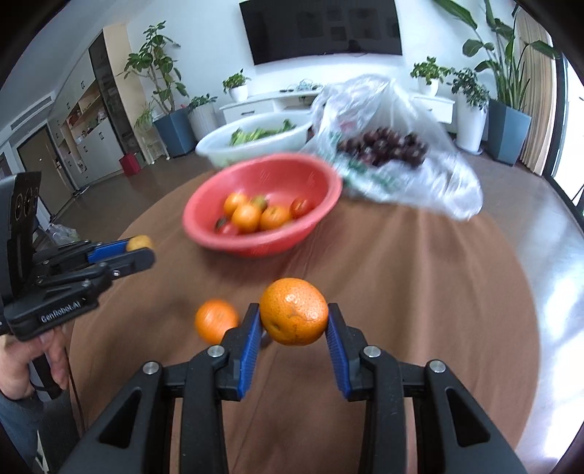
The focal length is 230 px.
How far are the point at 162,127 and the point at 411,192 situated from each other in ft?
8.646

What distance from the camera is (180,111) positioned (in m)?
1.813

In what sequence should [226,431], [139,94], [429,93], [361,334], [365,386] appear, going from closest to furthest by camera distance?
1. [365,386]
2. [361,334]
3. [226,431]
4. [429,93]
5. [139,94]

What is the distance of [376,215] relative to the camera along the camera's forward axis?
27.6 cm

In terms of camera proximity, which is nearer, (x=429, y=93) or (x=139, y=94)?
(x=429, y=93)

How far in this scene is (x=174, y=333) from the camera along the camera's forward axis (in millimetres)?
203

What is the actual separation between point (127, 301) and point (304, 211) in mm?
271

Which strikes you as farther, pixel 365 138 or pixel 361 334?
pixel 365 138

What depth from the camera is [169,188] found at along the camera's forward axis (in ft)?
5.390

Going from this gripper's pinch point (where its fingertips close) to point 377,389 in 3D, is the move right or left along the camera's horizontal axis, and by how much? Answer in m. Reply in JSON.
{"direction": "right", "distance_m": 0.024}

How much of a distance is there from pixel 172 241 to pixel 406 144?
0.400m

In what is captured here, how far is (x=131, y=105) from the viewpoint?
5.935ft

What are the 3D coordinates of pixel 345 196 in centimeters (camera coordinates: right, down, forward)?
(7.6, -8.2, 31.4)

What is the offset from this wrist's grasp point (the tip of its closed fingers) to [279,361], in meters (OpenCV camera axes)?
(-0.013, 0.056, 0.044)

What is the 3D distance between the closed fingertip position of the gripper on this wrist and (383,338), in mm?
94

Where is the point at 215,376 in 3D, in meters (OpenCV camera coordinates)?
(-0.026, 0.042, 0.064)

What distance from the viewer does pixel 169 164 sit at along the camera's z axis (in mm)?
2125

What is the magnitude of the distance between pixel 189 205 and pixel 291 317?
22.7 centimetres

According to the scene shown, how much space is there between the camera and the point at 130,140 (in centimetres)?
219.8

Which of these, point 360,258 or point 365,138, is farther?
point 365,138

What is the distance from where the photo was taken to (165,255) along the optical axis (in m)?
0.293

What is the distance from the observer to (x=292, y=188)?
326 mm

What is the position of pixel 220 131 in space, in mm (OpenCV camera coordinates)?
(-165, -277, 437)

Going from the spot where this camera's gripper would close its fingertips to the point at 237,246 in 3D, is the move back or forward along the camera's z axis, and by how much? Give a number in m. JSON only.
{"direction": "forward", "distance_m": 0.069}

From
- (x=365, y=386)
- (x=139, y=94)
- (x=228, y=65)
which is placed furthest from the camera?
(x=139, y=94)

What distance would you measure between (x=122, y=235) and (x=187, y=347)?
33.4 centimetres

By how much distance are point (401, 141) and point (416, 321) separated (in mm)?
271
